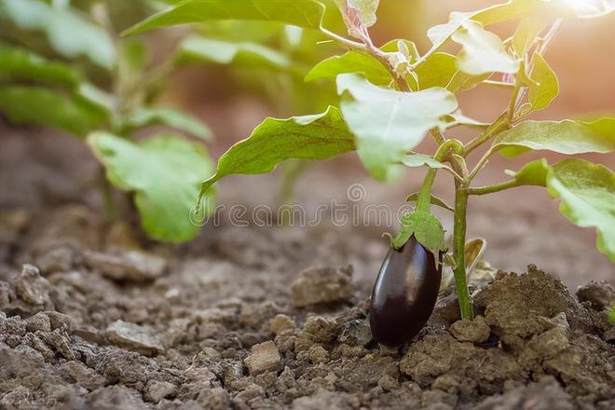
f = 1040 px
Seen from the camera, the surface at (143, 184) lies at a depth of 46.7 in.
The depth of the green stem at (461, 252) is 33.9 in.
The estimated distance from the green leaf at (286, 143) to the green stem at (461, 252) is 6.8 in.
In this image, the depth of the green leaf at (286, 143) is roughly 34.3 in.
